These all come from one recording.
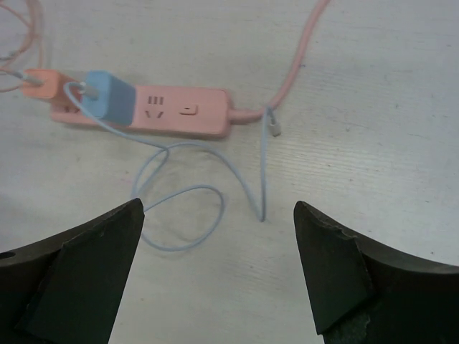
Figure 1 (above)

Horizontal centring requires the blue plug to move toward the right.
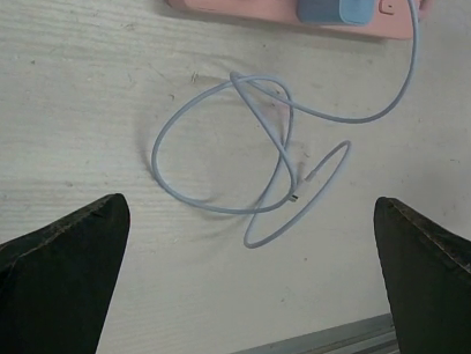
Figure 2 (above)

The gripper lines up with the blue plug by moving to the right.
